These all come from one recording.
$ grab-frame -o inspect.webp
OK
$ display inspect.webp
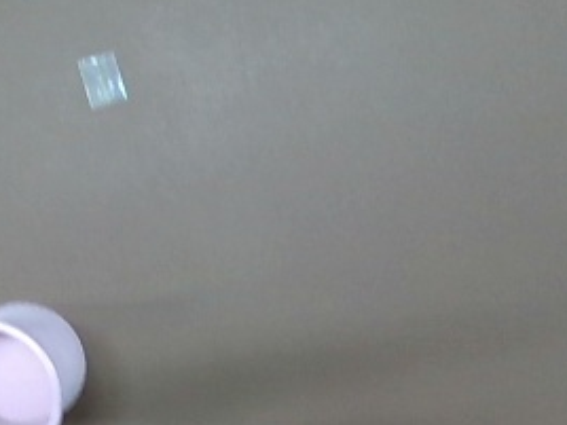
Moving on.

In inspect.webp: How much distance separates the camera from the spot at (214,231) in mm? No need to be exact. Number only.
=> 531
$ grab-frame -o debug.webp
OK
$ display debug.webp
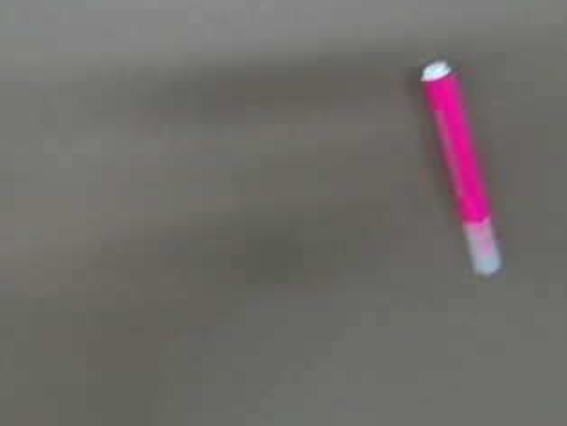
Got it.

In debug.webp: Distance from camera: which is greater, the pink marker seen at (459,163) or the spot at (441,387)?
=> spot at (441,387)
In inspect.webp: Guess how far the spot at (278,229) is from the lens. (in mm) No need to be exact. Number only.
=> 534
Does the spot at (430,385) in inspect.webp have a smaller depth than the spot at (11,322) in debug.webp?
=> no
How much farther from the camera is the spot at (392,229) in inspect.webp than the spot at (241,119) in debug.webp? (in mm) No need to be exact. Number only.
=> 143
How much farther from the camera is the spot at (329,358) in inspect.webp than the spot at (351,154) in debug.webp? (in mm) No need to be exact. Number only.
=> 130
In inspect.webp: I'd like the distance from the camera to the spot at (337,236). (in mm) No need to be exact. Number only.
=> 537
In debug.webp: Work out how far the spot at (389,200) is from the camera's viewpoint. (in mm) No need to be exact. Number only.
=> 421
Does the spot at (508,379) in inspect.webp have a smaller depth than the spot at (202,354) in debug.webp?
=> no
